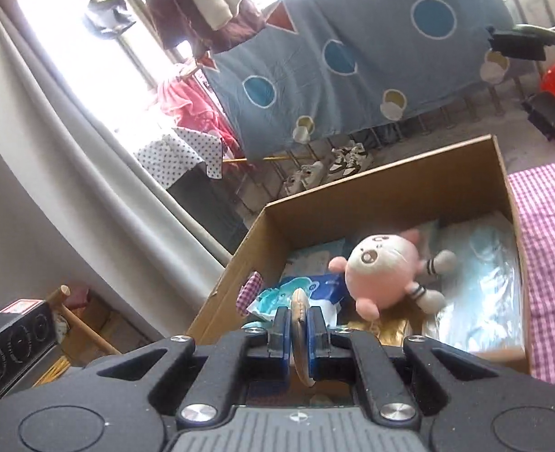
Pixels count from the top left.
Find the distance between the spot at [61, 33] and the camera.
Somewhere near 1584 millimetres.
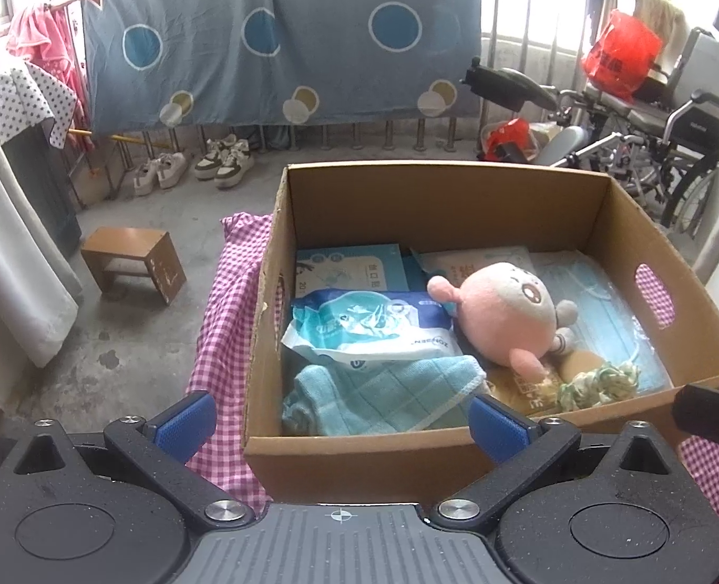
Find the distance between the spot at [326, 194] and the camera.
Somewhere near 385 millimetres.
